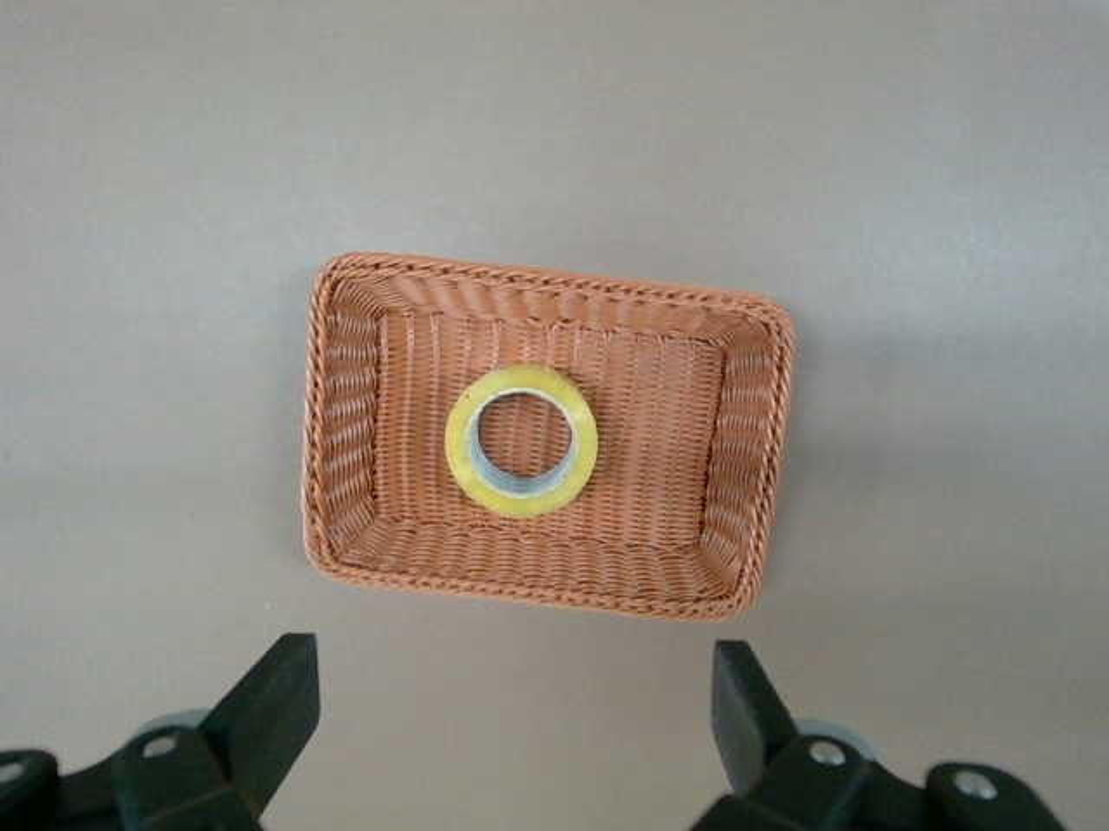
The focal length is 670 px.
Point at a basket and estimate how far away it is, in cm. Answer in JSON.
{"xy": [680, 367], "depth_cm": 53.3}
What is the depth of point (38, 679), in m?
0.589
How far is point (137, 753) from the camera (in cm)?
10.3
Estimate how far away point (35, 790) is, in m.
0.097
